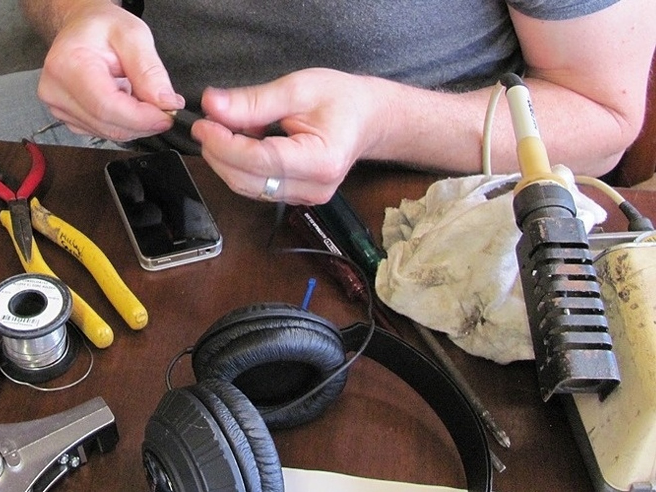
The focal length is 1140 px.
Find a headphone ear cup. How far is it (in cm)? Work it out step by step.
Pixel: (274, 361)
Edge pixels: (201, 337), (345, 380)
Size in the image = √((345 − 201)² + (380 − 337)²) = 150 px
Physical size ≈ 8.8 cm
Depth = focal length × physical size / size in the image = 1140 × 8.8 / 150 = 66.9 cm
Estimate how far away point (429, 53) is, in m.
0.933
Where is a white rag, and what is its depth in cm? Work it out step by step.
Pixel: (464, 262)
Edge pixels: (454, 341), (478, 175)
Size in the image = √((478 − 454)² + (341 − 175)²) = 168 px
Physical size ≈ 10.8 cm
Depth = focal length × physical size / size in the image = 1140 × 10.8 / 168 = 73.3 cm
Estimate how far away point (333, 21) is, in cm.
92.1
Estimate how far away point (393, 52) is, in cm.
93.1
